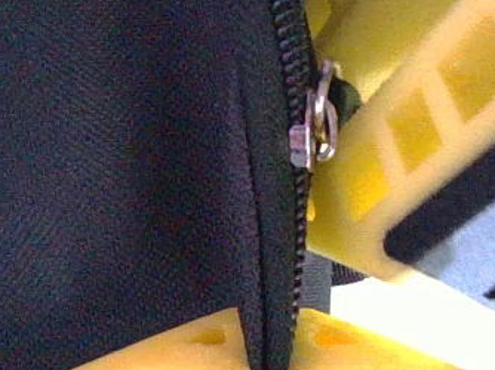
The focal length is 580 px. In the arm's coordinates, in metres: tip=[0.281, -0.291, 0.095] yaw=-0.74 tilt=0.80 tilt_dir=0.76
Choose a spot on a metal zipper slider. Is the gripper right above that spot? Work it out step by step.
Metal zipper slider: at (311, 128)
Going straight down, the gripper lands at: (270, 301)
Gap right in the image ≈ 0.003 m
Gap up in the image ≈ 0.023 m
Image right, in the arm's axes = (cos(yaw), sin(yaw)) = (cos(-0.74), sin(-0.74)) = (0.738, -0.674)
Image up, in the arm's axes = (-sin(yaw), cos(yaw)) = (0.674, 0.738)
Move = gap right · image right + gap up · image up = 0.003 · (0.738, -0.674) + 0.023 · (0.674, 0.738) = (0.018, 0.015) m
New position = tip + move = (0.281, -0.291) + (0.018, 0.015) = (0.299, -0.276) m
Length of the move = √(0.018² + 0.015²) = 0.023 m
Lined up (within 0.02 m)? 0.023 ≥ 0.02, so no
